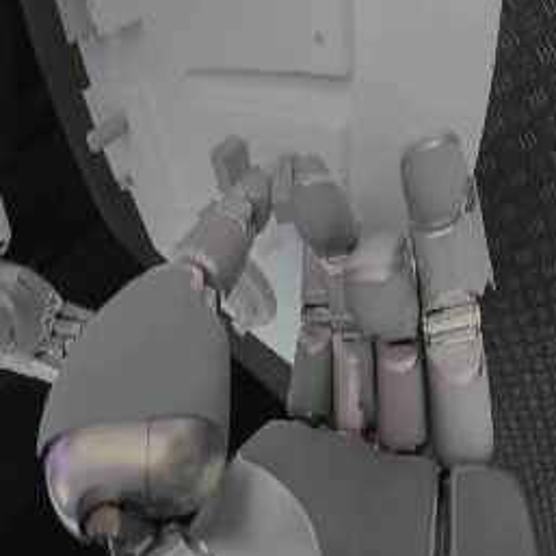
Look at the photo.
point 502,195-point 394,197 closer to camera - point 502,195
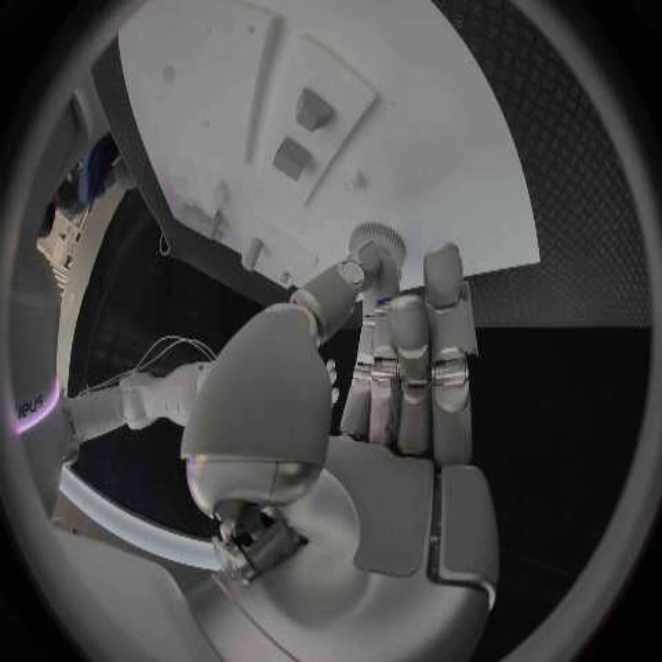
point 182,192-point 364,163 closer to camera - point 364,163
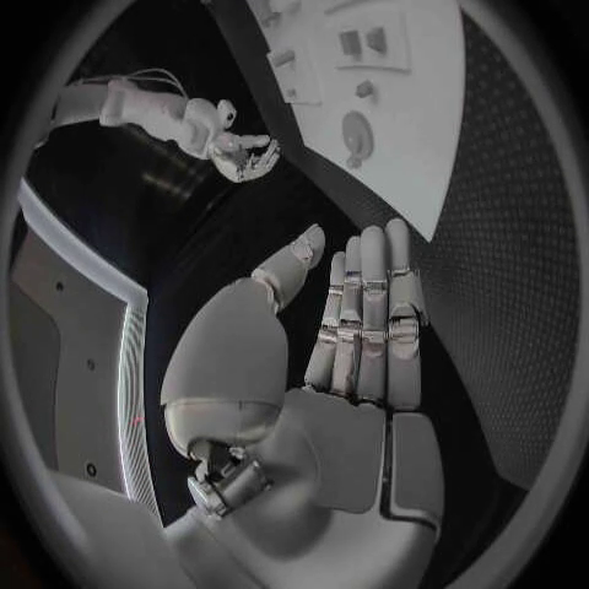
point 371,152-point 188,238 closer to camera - point 371,152
